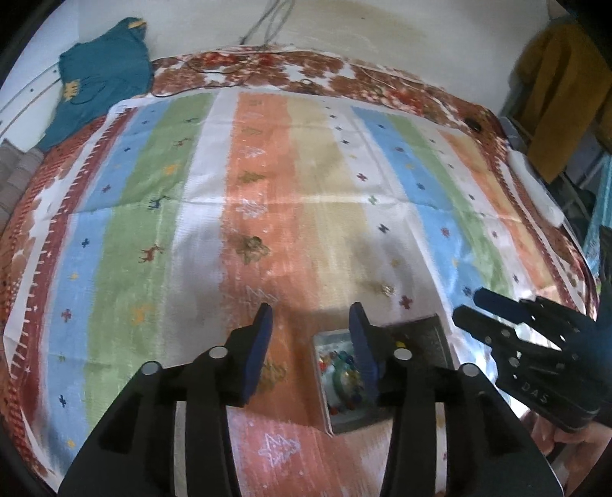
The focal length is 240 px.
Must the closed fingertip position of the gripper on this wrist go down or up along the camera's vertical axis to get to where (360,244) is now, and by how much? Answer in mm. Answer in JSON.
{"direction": "up", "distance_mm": 46}

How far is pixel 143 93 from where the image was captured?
0.444 m

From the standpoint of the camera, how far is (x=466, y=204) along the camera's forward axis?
451mm

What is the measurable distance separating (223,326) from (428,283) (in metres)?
0.278

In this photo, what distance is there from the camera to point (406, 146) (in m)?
0.512

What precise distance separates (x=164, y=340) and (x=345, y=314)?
0.208 meters

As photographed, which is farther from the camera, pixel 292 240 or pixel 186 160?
pixel 186 160

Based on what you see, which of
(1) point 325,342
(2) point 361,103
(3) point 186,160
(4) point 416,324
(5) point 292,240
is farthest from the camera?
(2) point 361,103

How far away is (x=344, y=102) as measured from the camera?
0.583 meters

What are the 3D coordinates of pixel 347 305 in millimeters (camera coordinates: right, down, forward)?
(45, 64, 276)

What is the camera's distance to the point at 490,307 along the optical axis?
0.152 m

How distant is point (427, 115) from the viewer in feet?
2.252

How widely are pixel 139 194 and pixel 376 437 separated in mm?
455

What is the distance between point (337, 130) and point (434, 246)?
0.324 metres

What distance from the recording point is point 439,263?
336mm

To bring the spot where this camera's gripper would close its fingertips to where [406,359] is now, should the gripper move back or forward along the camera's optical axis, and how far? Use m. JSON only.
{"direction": "back", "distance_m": 0.056}

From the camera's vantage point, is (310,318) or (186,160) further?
(186,160)

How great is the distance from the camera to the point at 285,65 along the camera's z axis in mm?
620

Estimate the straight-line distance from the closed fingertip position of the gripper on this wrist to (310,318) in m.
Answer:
0.134

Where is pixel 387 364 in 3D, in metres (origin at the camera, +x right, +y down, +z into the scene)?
(0.028, 0.040, 0.075)

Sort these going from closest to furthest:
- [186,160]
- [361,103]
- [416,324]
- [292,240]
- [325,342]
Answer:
1. [325,342]
2. [416,324]
3. [292,240]
4. [186,160]
5. [361,103]

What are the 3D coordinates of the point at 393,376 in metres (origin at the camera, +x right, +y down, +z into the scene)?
(0.029, 0.044, 0.071)

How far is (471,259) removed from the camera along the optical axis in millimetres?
363

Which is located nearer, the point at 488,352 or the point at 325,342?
the point at 325,342

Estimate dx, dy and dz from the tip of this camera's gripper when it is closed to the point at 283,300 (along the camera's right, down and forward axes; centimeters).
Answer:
(-3.0, 2.0, 13.1)

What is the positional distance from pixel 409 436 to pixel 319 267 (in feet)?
0.831

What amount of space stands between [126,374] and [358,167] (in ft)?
1.559
